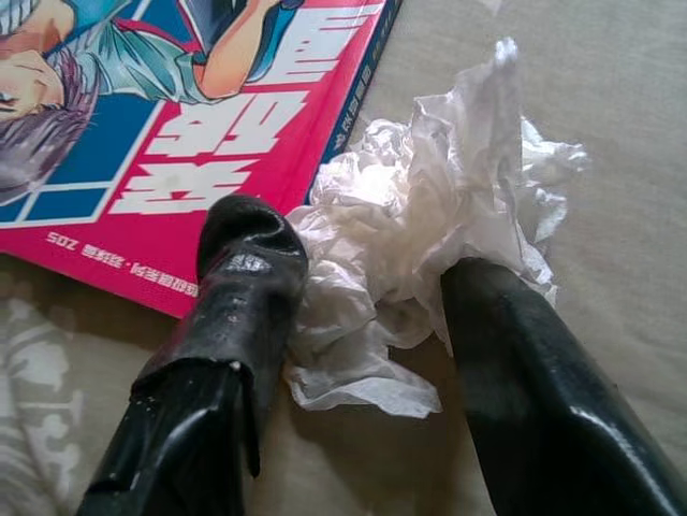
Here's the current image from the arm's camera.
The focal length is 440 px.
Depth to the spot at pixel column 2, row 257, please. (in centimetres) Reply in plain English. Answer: Depth: 12 cm.
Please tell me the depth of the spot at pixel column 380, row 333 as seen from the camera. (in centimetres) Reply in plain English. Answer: Somewhere near 10 cm.
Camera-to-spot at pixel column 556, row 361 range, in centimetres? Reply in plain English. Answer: 6 cm or so.
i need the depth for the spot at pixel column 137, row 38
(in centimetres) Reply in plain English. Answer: The spot at pixel column 137, row 38 sits about 13 cm away.
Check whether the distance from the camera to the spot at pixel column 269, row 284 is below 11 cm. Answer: Yes
